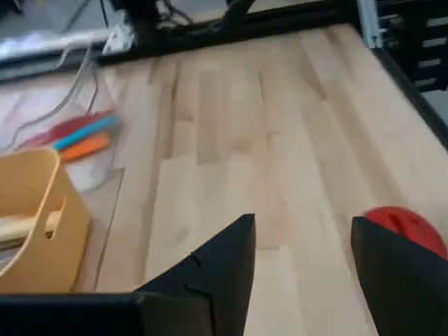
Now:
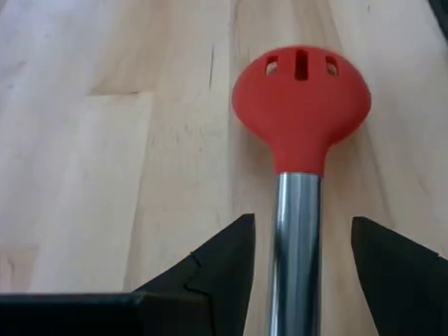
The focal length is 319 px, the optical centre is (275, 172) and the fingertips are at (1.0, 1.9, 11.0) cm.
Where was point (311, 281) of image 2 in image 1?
out of view
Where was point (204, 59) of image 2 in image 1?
[314, 217]
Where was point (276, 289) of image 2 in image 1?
out of view
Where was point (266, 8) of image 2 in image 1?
[344, 174]
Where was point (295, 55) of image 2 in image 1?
[388, 217]
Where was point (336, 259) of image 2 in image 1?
out of view
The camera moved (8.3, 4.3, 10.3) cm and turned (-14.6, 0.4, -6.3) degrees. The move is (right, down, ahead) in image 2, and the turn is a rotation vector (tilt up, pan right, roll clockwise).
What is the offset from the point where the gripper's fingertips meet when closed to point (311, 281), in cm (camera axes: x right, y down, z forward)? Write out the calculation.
In image 1: out of view, so can't triangulate
Estimated depth ≈ 10.8 cm
Right of the camera = (x − centre x) × depth / focal length = (311 − 275) × 10.8 / 319 = 1.2 cm
Down from the camera = (y − centre y) × depth / focal length = (281 − 172) × 10.8 / 319 = 3.7 cm
Offset = (right, down, depth) − fingertips = (1.2, 3.7, 10.8) − (1.0, 1.9, 11.0) = (0.2, 1.8, -0.2) cm
If I closed now, would that point be between the fingertips? maybe
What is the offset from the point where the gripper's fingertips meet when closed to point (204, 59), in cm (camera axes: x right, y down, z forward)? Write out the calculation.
In image 1: (314, 217)
Lens distortion: small
Without the rotation = (314, 217) rotated by (14.6, -0.4, 6.3) degrees = (311, 139)
Shift in x = 311 − 204 = 107 px
Pixels from centre = 311 − 275 = 36 px
Depth = (focal length × move right − pixels from centre × move ahead) / shift = (319 × 8.3 − 36 × 10.3) / 107 = (2647.7 − 370.8) / 107 = 2276.9 / 107 = 21.3 cm
Right of the camera = (x − centre x) × depth / focal length = (204 − 275) × 21.3 / 319 = -4.7 cm
Down from the camera = (y − centre y) × depth / focal length = (59 − 172) × 21.3 / 319 = -7.5 cm
Offset = (right, down, depth) − fingertips = (-4.7, -7.5, 21.3) − (1.0, 1.9, 11.0) = (-5.7, -9.4, 10.3) cm
If I closed now, would that point be between the fingertips? no
